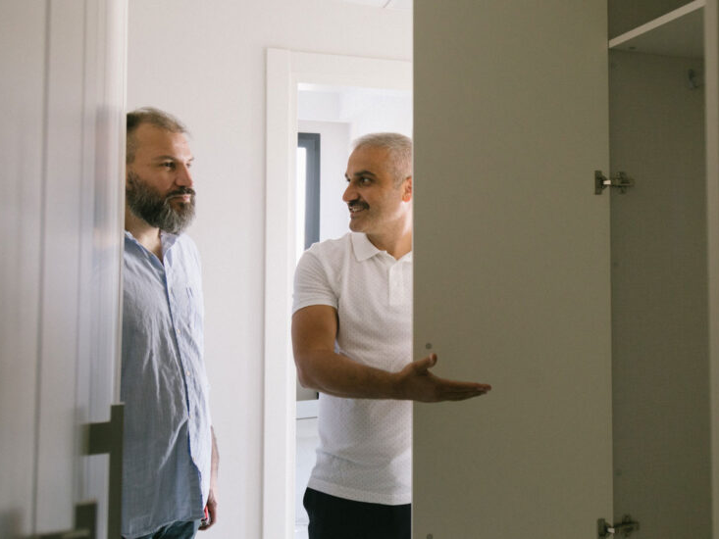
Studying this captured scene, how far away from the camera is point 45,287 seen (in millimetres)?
407

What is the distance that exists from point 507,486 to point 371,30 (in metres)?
1.71

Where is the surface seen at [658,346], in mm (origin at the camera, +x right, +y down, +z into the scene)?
(658, 169, 1349)

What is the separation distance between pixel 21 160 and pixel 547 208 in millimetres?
1091

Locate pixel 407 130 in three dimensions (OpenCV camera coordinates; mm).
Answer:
(297, -854, 3807)

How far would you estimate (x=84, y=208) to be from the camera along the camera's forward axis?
0.57m

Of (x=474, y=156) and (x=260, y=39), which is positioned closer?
(x=474, y=156)

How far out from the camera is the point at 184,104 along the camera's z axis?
84.2 inches

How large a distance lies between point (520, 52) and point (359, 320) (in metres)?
0.67

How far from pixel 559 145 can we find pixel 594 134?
9 centimetres

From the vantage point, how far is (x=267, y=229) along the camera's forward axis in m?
2.18

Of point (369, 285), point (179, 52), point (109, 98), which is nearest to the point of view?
point (109, 98)

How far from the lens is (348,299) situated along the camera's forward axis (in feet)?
4.69

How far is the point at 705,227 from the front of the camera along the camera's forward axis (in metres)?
1.39

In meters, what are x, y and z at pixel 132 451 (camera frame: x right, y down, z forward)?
(-0.46, 0.37, 1.27)

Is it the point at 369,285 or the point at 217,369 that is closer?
the point at 369,285

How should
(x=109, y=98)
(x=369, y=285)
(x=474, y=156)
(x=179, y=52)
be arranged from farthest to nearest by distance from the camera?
1. (x=179, y=52)
2. (x=369, y=285)
3. (x=474, y=156)
4. (x=109, y=98)

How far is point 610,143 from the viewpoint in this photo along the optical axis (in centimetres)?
133

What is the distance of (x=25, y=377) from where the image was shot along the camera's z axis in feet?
1.16

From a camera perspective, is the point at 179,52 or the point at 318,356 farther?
the point at 179,52

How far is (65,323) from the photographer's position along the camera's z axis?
49 centimetres

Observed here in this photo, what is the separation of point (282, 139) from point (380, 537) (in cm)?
137

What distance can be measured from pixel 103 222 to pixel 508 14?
91cm
